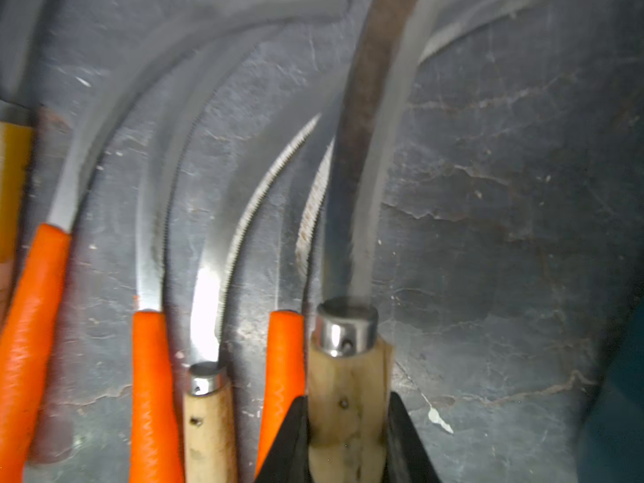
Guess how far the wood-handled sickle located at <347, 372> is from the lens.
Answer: 7.1 centimeters
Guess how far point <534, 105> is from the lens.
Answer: 11.3 centimeters
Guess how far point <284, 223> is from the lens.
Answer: 13.9 centimeters
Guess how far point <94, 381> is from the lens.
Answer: 17.1 centimeters
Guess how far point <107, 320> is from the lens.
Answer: 16.4 centimeters
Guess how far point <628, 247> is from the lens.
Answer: 11.2 centimeters
